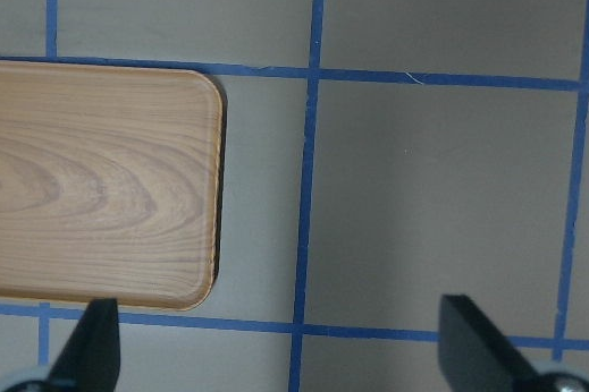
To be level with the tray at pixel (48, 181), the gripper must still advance 0.335 m.
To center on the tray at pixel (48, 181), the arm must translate left.
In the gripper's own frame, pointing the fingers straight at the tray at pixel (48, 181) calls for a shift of 0.192 m to the left and 0.037 m down.
